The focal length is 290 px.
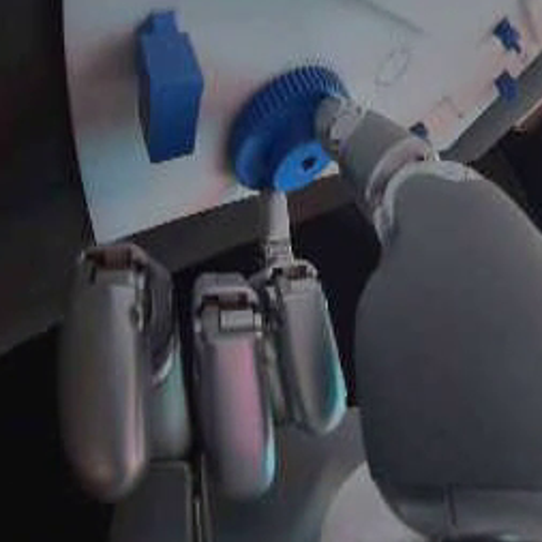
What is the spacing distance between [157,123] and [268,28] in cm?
5.0

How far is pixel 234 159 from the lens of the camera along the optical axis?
0.124m

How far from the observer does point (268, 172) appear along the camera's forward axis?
13.9 cm

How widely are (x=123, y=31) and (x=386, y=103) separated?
155 millimetres

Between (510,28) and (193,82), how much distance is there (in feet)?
0.688

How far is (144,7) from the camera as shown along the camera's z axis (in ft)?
0.204

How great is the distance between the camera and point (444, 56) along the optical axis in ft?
0.456

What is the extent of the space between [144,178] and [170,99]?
6.5cm

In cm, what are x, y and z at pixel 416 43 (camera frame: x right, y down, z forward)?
(7.2, -9.7, 11.9)

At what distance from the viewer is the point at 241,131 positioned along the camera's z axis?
0.378 ft

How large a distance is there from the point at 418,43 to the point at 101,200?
0.541ft

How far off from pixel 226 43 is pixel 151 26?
0.027 metres

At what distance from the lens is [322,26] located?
92mm

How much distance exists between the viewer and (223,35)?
0.263 feet

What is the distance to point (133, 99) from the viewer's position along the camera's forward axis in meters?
0.084

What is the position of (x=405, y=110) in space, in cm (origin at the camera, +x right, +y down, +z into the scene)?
(9.5, -9.5, 18.1)

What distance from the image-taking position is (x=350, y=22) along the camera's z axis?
9.4cm

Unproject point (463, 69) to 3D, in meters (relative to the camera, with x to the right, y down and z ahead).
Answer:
(0.141, -0.125, 0.163)
